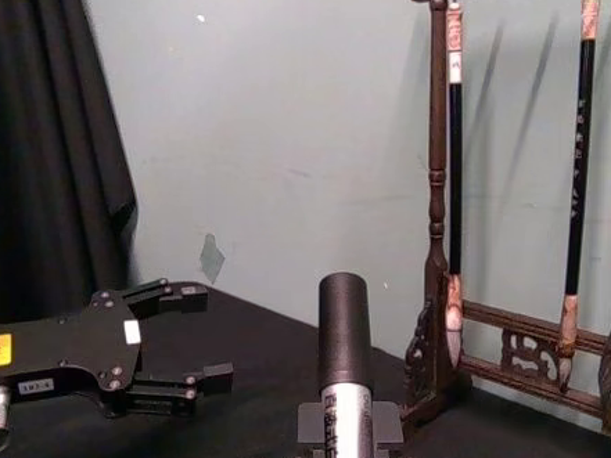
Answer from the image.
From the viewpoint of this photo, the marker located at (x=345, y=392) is 153 millimeters away.
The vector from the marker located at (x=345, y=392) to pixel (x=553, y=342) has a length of 263 millimeters.
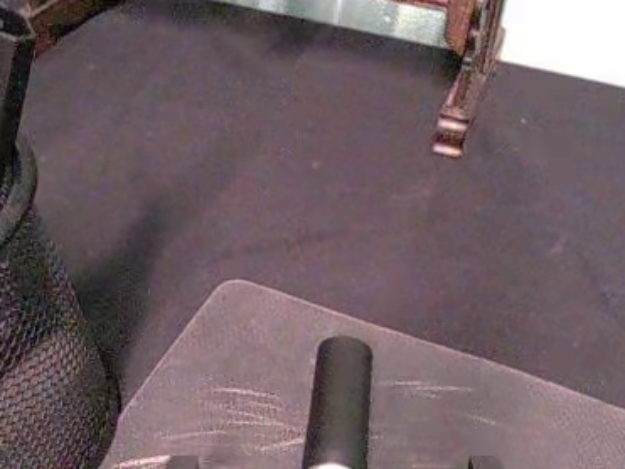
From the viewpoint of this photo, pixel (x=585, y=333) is 244 millimeters away.
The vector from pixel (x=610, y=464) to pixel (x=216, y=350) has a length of 136 millimeters.
